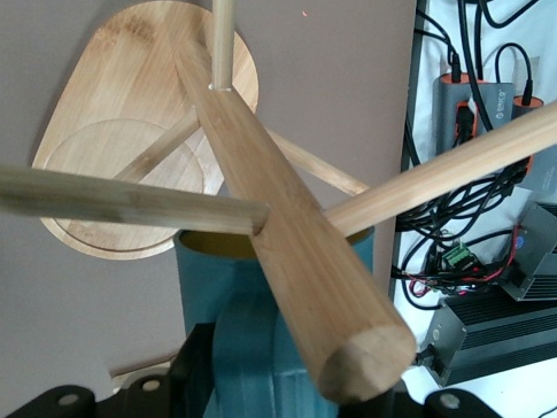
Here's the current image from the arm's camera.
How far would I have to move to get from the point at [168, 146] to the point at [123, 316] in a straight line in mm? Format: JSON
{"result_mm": 263}
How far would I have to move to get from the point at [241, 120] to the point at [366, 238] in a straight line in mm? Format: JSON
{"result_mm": 80}
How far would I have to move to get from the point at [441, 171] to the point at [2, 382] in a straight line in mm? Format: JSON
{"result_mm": 477}
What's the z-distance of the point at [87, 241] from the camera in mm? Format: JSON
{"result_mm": 375}
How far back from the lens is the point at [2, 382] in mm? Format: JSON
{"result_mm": 438}
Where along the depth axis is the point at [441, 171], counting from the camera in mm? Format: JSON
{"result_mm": 115}
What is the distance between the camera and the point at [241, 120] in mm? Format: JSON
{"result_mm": 186}
